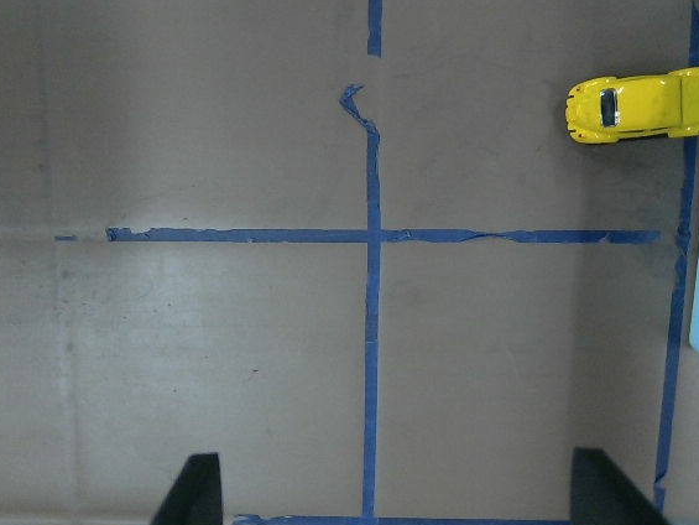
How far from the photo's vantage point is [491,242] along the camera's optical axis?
44.5cm

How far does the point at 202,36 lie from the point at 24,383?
0.316 metres

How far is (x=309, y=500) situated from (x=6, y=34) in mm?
441

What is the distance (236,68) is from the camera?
43.0 cm

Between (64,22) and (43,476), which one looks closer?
(64,22)

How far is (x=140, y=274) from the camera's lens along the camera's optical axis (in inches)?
18.02

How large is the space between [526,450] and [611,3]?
0.353m

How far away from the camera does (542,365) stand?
45.9 cm

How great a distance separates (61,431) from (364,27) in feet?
1.339

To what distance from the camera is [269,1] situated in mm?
421

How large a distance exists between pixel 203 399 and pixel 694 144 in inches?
17.13

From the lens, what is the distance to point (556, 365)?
1.506 ft

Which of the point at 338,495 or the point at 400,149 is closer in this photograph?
the point at 400,149

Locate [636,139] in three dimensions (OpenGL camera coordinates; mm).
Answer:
(213, 92, -421)

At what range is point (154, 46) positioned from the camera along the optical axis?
429 millimetres

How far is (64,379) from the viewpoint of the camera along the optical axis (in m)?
0.474

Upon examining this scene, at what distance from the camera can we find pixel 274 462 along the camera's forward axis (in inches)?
18.90

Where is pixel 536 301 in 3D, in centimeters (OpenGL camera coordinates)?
(14.8, -3.1, -45.1)

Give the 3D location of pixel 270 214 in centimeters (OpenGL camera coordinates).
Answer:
(-6.2, 3.7, -44.7)

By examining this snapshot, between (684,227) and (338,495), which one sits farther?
(338,495)

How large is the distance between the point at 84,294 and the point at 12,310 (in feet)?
0.203
